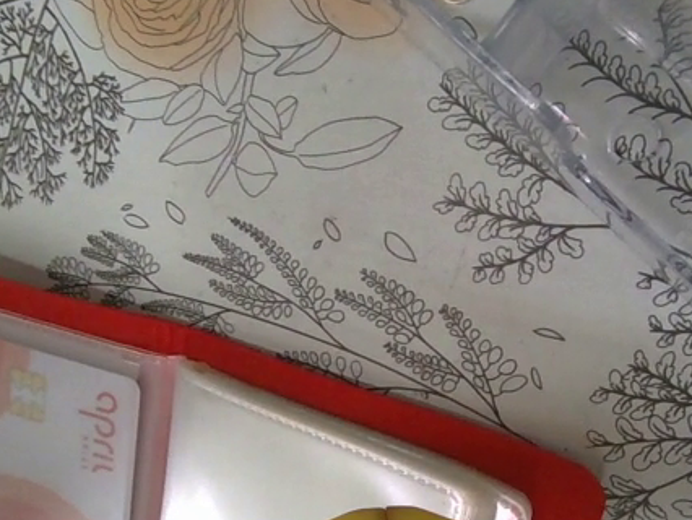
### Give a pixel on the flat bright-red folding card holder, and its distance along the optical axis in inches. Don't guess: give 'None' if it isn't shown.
(340, 402), 5 in

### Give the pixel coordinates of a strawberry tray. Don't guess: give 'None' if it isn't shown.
None

